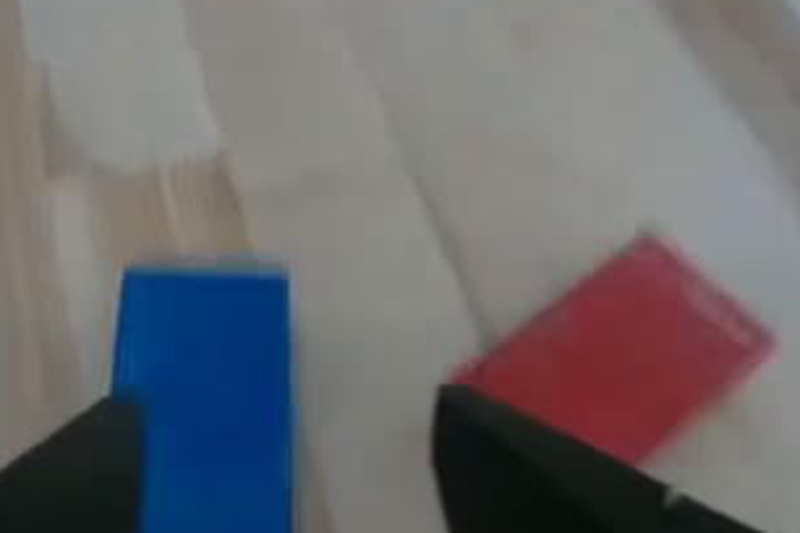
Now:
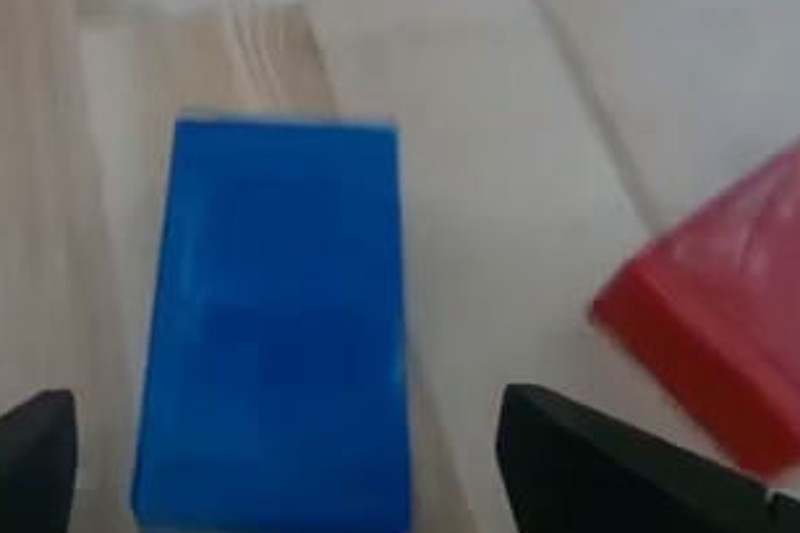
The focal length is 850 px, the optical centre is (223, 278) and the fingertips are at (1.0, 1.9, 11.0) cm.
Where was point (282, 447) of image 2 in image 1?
[202, 515]
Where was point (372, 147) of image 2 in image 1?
[270, 291]
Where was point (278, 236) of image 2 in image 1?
[200, 356]
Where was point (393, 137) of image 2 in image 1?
[286, 281]
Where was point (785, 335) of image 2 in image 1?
[569, 425]
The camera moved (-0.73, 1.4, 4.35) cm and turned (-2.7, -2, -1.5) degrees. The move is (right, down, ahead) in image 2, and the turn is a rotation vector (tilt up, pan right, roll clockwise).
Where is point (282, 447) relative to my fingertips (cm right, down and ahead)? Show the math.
Same point in image 1: (202, 515)
Lens distortion: small
With the camera's turn undone = (202, 515) rotated by (2.7, 2, 1.5) degrees = (226, 472)
Shift in x = 226 - 282 = -56 px
Pixels from centre = 226 - 223 = 3 px
Depth = (focal length * move right - pixels from centre * move ahead) / shift = (850 * (-0.73) - 3 * 4.35) / (-56) = (-620.5 - 13.05) / (-56) = -633.55 / (-56) = 11.3 cm
Right of the camera = (x - centre x) * depth / focal length = (282 - 223) * 11.3 / 850 = 0.8 cm
Down from the camera = (y - centre y) * depth / focal length = (447 - 278) * 11.3 / 850 = 2.2 cm
Offset = (right, down, depth) - fingertips = (0.8, 2.2, 11.3) - (1.0, 1.9, 11.0) = (-0.2, 0.3, 0.3) cm
Between the fingers? yes
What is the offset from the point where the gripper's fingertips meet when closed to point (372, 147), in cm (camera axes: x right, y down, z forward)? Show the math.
Same point in image 1: (270, 291)
Lens distortion: small
With the camera's turn undone = (270, 291) rotated by (2.7, 2, 1.5) degrees = (300, 253)
Shift in y = 253 - 147 = 106 px
Pixels from centre = 253 - 278 = -25 px
Depth = (focal length * move down - pixels from centre * move ahead) / shift = (850 * 1.4 - (-25) * 4.35) / 106 = (1190 - (-108.75)) / 106 = 1298.75 / 106 = 12.3 cm
Right of the camera = (x - centre x) * depth / focal length = (372 - 223) * 12.3 / 850 = 2.2 cm
Down from the camera = (y - centre y) * depth / focal length = (147 - 278) * 12.3 / 850 = -1.9 cm
Offset = (right, down, depth) - fingertips = (2.2, -1.9, 12.3) - (1.0, 1.9, 11.0) = (1.2, -3.8, 1.3) cm
Between the fingers? no
